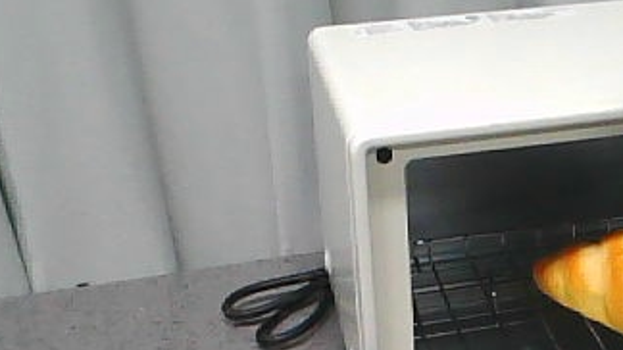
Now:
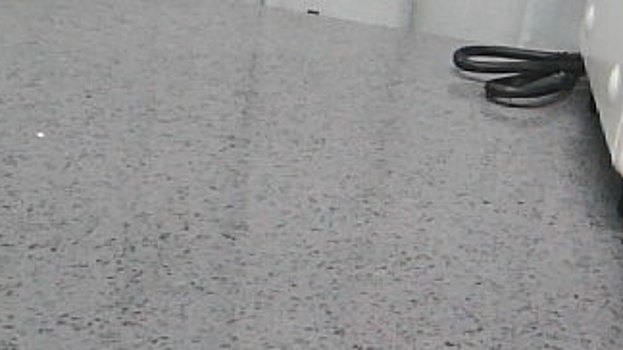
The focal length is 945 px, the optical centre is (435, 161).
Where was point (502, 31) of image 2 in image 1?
[263, 238]
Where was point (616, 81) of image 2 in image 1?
out of view
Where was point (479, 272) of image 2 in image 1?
out of view
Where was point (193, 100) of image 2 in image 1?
out of view
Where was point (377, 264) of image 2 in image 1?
out of view
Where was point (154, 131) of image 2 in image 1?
out of view
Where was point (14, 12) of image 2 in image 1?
out of view
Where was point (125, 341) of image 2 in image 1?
out of view
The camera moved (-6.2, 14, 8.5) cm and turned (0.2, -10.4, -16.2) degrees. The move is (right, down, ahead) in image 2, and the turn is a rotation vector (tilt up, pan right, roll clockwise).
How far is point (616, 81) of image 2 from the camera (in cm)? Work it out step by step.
Same point in image 1: out of view, so can't triangulate
Depth ≈ 42.5 cm
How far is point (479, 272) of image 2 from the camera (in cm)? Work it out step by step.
Same point in image 1: out of view, so can't triangulate
Depth ≈ 36.5 cm
